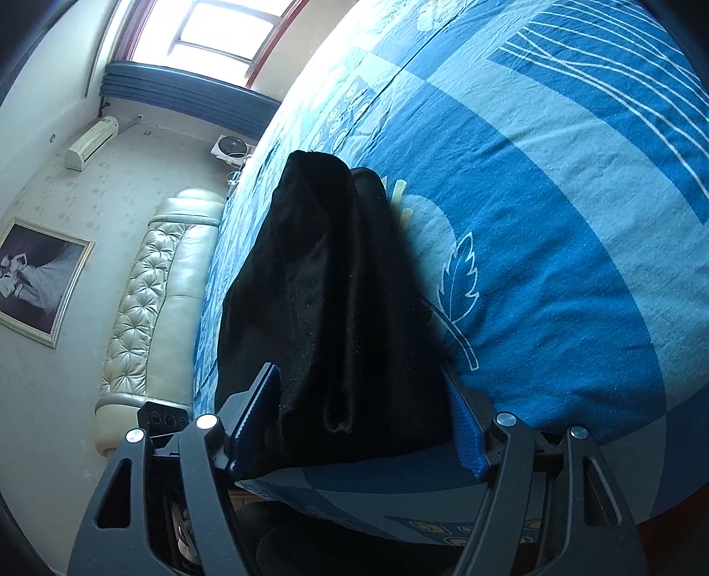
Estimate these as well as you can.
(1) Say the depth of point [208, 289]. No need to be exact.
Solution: About 50 inches.
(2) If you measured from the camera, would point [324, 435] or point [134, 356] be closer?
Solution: Point [324, 435].
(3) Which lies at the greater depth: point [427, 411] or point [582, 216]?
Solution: Point [427, 411].
